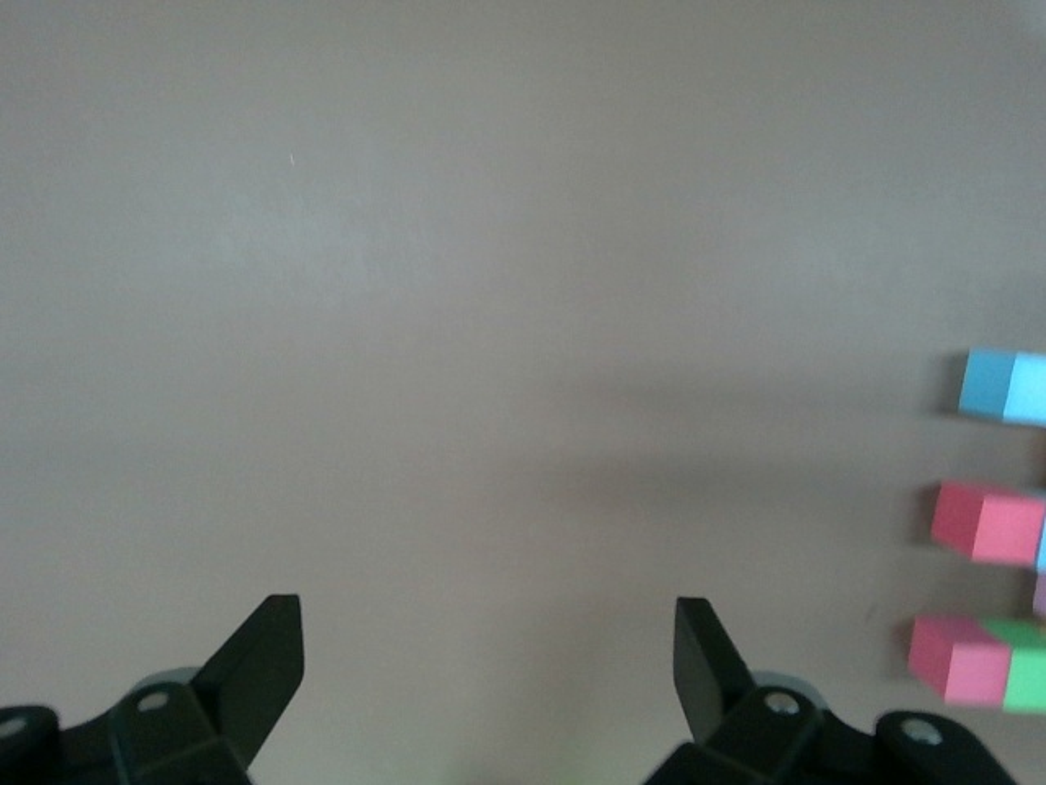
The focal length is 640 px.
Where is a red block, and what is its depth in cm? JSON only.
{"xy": [992, 524], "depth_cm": 58.6}
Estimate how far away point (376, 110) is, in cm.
57.6
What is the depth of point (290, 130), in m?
0.576
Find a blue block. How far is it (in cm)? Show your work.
Pixel: (1004, 383)
Endpoints: (1001, 418), (1008, 352)
Span in the image = √((1008 − 1001)² + (418 − 352)²) = 66 px
True span ≈ 6.2 cm
Depth = focal length × true span ÷ span in the image = 640 × 6.2 ÷ 66 = 60.1 cm
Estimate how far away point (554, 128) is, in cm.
58.3
